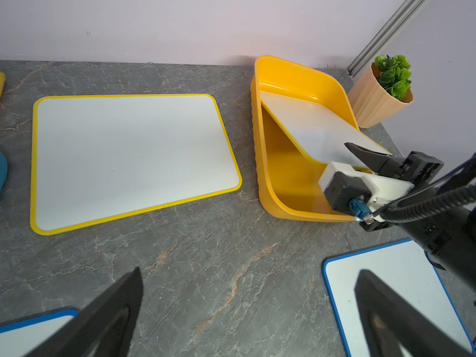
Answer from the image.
The whiteboard @ (129, 155) has a width of 0.208m.
The picture puts the whiteboard @ (129, 155) at a depth of 0.353m.
